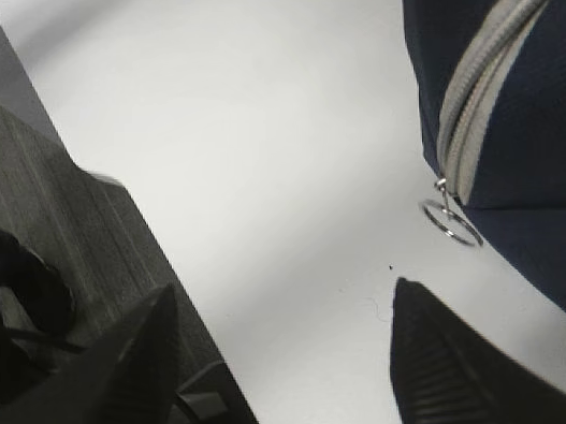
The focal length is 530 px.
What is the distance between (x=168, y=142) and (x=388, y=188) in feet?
0.56

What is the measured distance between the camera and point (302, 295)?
0.30 metres

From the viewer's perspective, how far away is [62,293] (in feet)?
4.42

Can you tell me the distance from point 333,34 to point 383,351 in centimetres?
22.7

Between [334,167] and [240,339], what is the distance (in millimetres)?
118

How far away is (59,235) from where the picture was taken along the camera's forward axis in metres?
1.50

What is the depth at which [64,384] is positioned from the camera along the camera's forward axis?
7.9cm

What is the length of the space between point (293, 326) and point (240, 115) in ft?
0.53

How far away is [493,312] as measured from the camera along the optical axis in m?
0.26

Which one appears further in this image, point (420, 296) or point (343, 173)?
point (343, 173)

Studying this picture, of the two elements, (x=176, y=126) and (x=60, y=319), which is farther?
(x=60, y=319)

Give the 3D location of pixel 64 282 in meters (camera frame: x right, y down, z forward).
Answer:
(-0.579, 0.188, 1.416)

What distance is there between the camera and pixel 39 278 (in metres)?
1.30

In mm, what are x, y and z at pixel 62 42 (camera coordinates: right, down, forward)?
(-204, -158, 494)

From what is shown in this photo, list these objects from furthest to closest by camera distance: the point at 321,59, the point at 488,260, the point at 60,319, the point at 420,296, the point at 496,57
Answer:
the point at 60,319 > the point at 321,59 > the point at 488,260 > the point at 496,57 > the point at 420,296

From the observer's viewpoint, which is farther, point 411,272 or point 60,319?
point 60,319

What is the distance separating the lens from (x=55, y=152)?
166.9 centimetres

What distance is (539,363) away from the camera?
0.799 feet

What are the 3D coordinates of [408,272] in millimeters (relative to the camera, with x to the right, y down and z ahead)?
(68, 32, 283)

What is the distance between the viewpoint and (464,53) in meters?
0.15

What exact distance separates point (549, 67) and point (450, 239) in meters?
0.15

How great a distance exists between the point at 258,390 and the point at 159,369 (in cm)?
19.2

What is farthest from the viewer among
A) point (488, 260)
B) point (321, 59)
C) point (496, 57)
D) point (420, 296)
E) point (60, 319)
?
point (60, 319)
